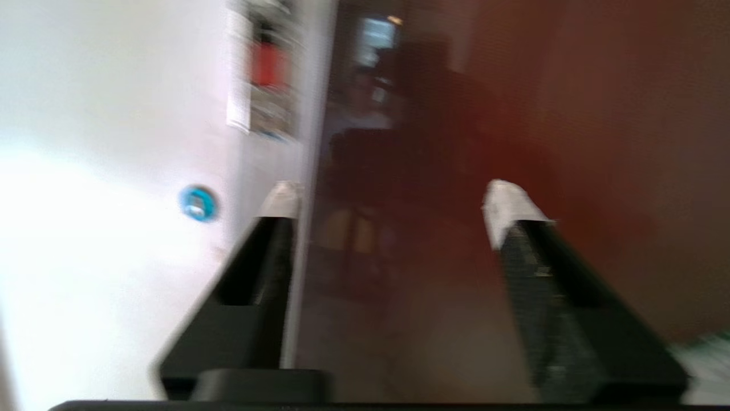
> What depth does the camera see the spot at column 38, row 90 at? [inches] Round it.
19
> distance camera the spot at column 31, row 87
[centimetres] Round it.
49
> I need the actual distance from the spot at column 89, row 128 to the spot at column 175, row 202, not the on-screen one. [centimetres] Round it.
15
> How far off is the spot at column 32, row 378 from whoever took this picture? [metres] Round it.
0.69
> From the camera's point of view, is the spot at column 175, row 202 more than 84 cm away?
No
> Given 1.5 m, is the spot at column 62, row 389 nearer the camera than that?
Yes
